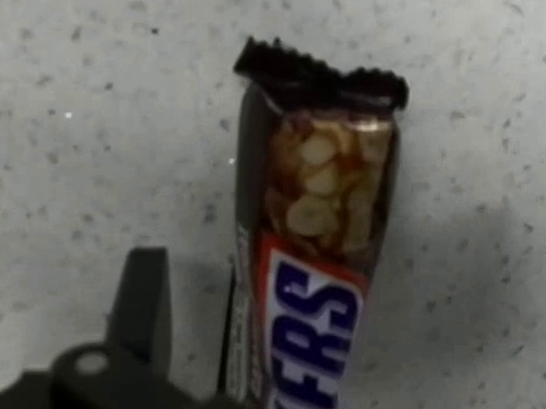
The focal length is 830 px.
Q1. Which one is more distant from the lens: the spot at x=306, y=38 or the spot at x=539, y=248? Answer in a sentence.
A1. My answer is the spot at x=539, y=248.

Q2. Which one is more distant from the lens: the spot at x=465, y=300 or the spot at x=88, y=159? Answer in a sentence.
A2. My answer is the spot at x=465, y=300.

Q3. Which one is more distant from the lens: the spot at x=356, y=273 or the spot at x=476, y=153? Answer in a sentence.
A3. My answer is the spot at x=476, y=153.

